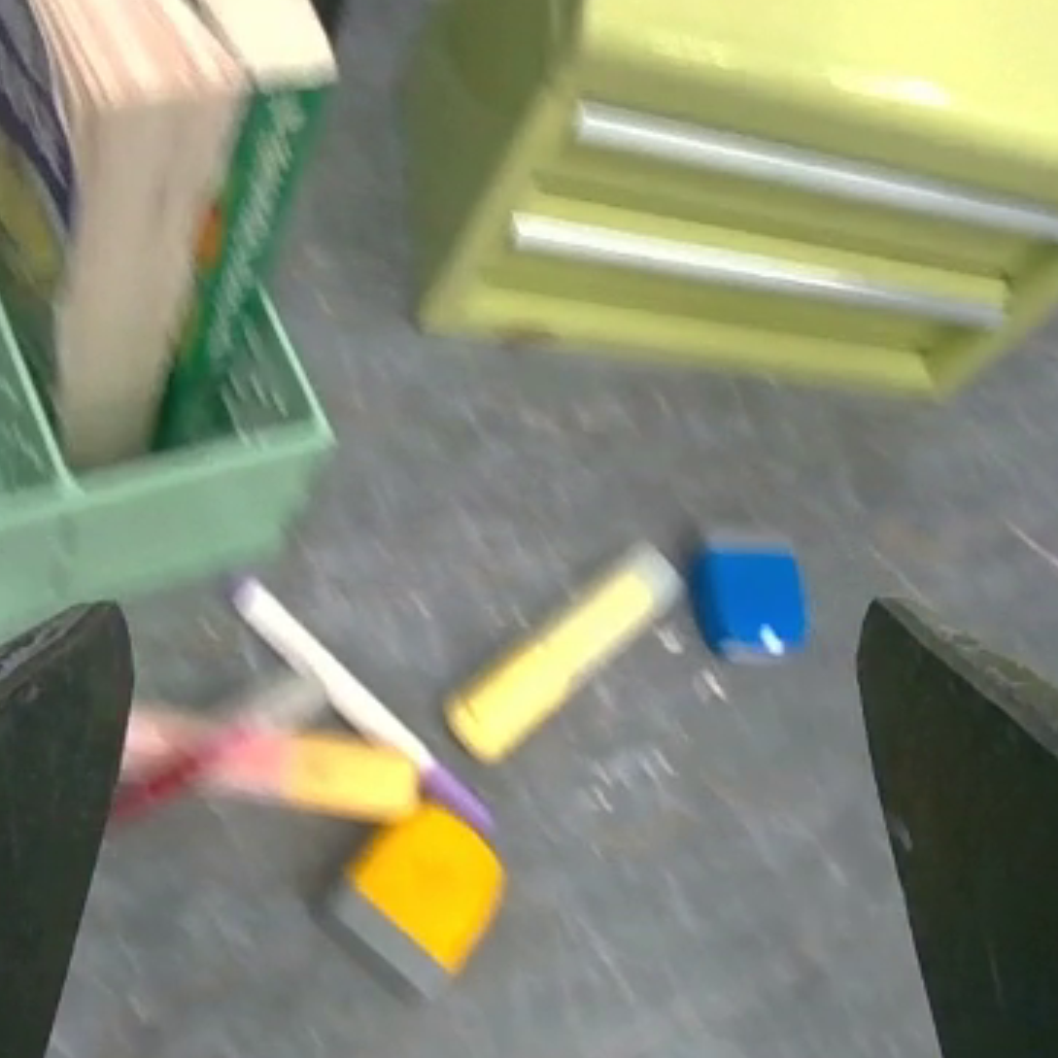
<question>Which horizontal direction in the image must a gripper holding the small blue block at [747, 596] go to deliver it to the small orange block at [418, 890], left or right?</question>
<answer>left</answer>
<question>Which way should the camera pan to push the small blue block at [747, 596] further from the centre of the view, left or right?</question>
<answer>left</answer>
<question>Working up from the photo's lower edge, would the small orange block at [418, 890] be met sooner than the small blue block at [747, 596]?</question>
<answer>yes</answer>
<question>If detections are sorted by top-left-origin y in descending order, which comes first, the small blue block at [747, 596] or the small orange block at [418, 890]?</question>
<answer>the small orange block</answer>
